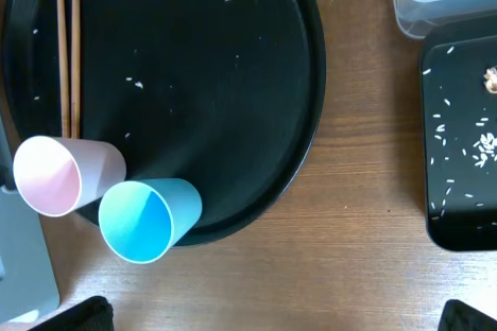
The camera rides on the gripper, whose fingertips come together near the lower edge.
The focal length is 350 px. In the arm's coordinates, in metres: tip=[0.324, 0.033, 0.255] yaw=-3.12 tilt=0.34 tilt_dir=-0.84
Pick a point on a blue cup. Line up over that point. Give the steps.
Blue cup: pixel (151, 208)
Spot straight below the gripper: (334, 181)
Error right in the image ~ -0.192 m
Error up in the image ~ -0.033 m
Image right, in the arm's axes = (cos(yaw), sin(yaw)) = (cos(-3.12), sin(-3.12)) = (-1.000, -0.022)
Image up, in the arm's axes = (-sin(yaw), cos(yaw)) = (0.022, -1.000)
Move = error right * image right + error up * image up = -0.192 * (-1.000, -0.022) + (-0.033) * (0.022, -1.000) = (0.191, 0.037) m
Target = tip + move = (0.324, 0.033) + (0.191, 0.037) = (0.515, 0.070) m
Distance to move = sqrt(0.191**2 + 0.037**2) = 0.195 m
Already lined up (within 0.02 m)? 0.195 >= 0.02, so no
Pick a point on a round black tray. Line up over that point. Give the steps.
Round black tray: pixel (215, 127)
Spot straight below the gripper: (334, 181)
Error right in the image ~ -0.125 m
Error up in the image ~ 0.053 m
Image right, in the arm's axes = (cos(yaw), sin(yaw)) = (cos(-3.12), sin(-3.12)) = (-1.000, -0.022)
Image up, in the arm's axes = (-sin(yaw), cos(yaw)) = (0.022, -1.000)
Move = error right * image right + error up * image up = -0.125 * (-1.000, -0.022) + 0.053 * (0.022, -1.000) = (0.126, -0.050) m
Target = tip + move = (0.324, 0.033) + (0.126, -0.050) = (0.450, -0.017) m
Distance to move = sqrt(0.126**2 + (-0.050)**2) = 0.136 m
Already lined up (within 0.02 m)? 0.136 >= 0.02, so no
